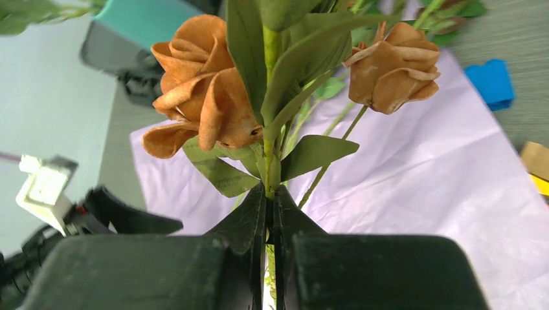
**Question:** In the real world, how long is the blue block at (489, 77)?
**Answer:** Approx. 1.8 inches.

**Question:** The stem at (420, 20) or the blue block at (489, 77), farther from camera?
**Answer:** The stem.

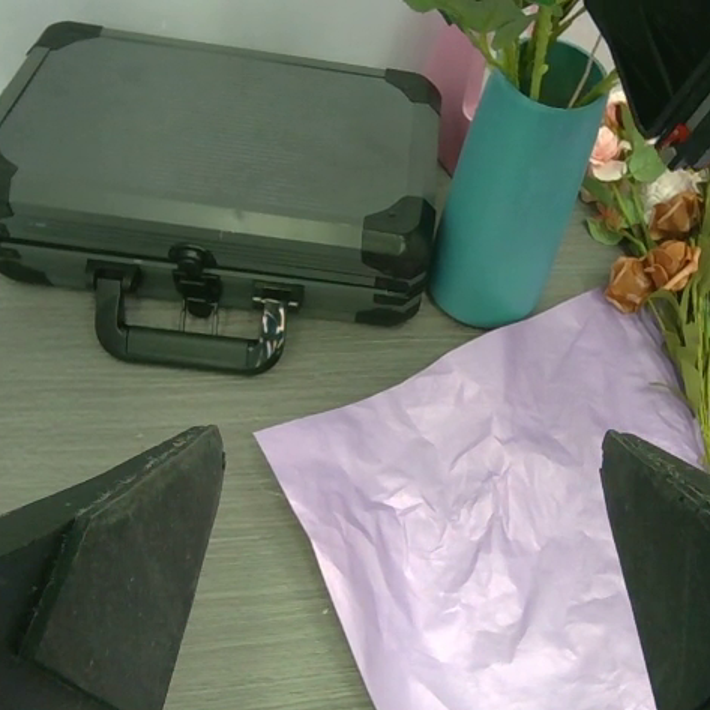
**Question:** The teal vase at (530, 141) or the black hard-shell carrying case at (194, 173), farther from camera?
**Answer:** The black hard-shell carrying case.

